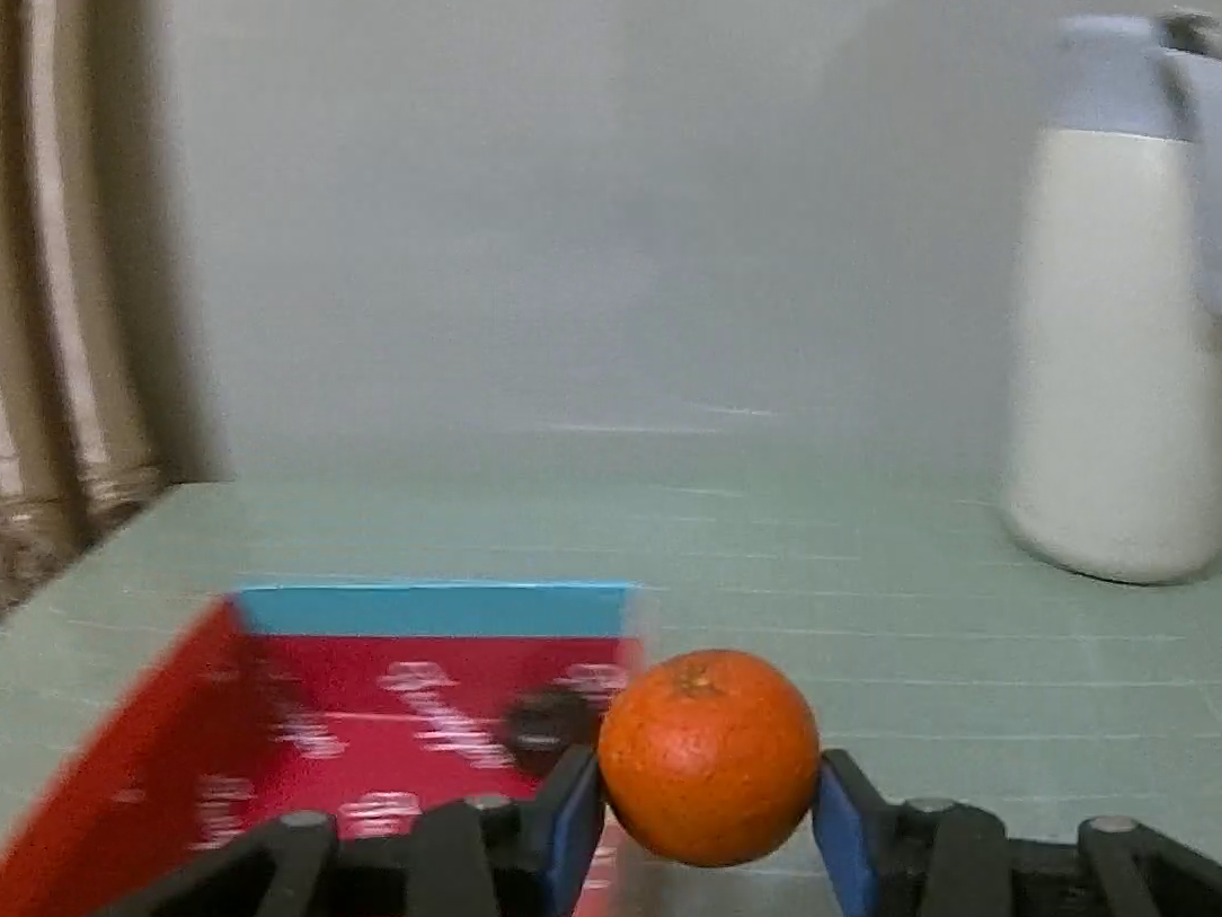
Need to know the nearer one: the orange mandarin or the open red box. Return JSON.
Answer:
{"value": "orange mandarin"}
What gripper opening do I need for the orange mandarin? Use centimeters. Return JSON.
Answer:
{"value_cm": 3.5}
